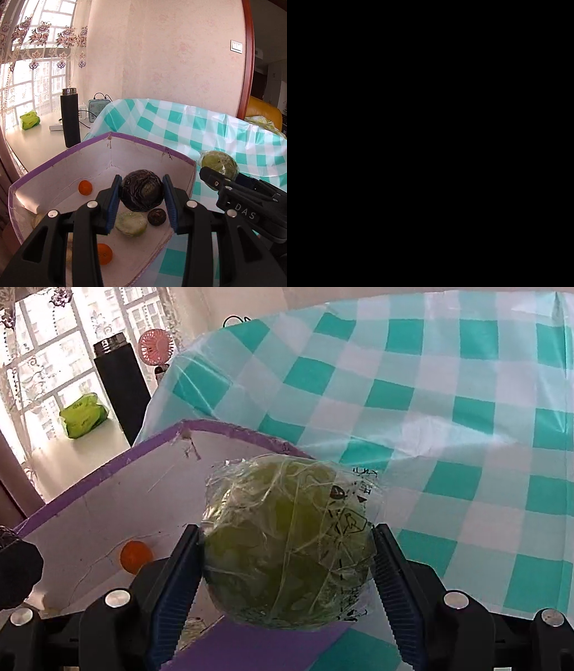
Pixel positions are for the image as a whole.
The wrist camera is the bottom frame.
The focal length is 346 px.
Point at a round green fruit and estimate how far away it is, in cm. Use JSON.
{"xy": [288, 541], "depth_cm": 9.2}
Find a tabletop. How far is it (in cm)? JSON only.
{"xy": [565, 468], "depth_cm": 29.9}
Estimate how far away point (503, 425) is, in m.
0.38
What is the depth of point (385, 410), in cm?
42.4
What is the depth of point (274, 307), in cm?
86.8
